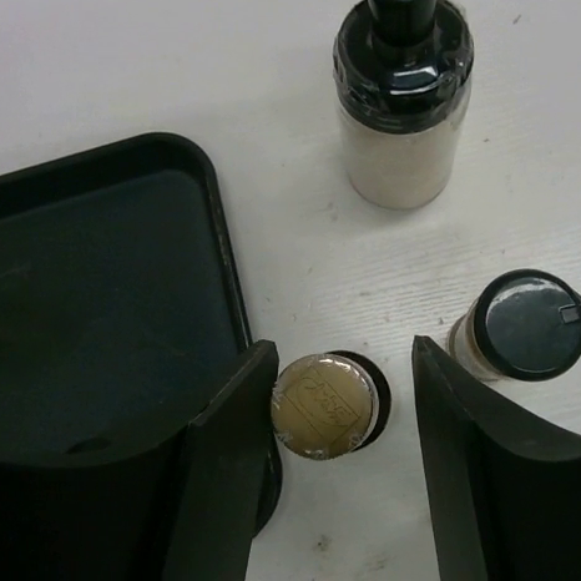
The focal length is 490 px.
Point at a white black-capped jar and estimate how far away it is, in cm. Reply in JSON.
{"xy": [403, 51], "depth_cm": 18.7}
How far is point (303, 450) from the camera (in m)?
0.12
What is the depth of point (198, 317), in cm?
29.1
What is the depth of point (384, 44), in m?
0.19
